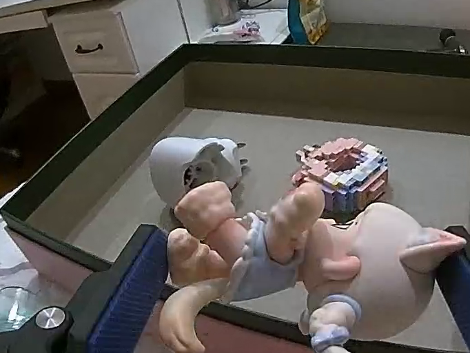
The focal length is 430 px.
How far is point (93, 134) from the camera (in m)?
0.28
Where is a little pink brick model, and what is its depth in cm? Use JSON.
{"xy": [347, 167], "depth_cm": 25.6}
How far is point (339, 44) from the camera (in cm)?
121.3
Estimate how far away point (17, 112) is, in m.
1.98
